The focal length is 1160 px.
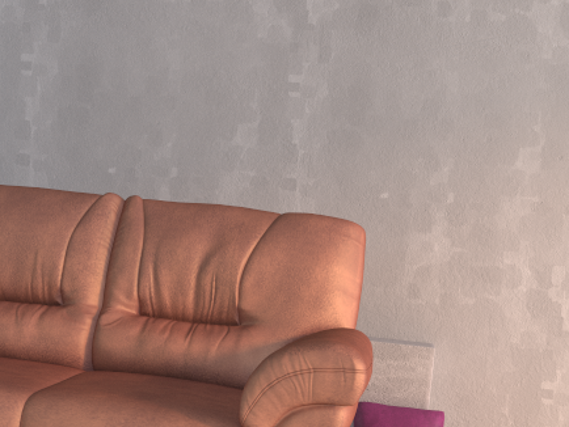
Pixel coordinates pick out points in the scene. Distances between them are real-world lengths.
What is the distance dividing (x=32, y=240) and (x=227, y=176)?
1.15m

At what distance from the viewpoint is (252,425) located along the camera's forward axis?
2.67 meters

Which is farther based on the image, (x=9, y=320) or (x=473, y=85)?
(x=473, y=85)

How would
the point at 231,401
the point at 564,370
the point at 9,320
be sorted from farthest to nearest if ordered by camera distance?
the point at 564,370 → the point at 9,320 → the point at 231,401

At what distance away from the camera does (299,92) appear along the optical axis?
4441mm

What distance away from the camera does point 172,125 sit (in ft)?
14.7

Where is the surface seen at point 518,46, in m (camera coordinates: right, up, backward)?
(0.85, 0.61, -4.37)

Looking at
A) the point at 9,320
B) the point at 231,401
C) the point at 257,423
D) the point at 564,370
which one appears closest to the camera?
the point at 257,423

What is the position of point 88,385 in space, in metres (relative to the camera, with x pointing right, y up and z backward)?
(-0.50, -0.44, -2.94)

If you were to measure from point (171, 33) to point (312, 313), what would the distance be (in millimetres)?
1578

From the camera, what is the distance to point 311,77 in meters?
4.44

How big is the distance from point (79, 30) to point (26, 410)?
2144 millimetres

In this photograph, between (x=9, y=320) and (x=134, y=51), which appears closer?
(x=9, y=320)

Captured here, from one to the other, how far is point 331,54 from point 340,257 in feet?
4.04

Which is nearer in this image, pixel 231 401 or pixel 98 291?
pixel 231 401

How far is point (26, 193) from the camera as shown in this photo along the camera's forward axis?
3591 mm

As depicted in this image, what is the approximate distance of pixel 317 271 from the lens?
3400 millimetres

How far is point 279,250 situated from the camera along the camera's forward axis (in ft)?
11.2

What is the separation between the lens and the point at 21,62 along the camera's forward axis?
4.54m

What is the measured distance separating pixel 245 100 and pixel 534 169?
43.4 inches

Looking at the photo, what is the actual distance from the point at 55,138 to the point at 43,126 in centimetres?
7

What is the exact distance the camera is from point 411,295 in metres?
4.38

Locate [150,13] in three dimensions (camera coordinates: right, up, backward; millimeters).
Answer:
(-517, 764, -4501)
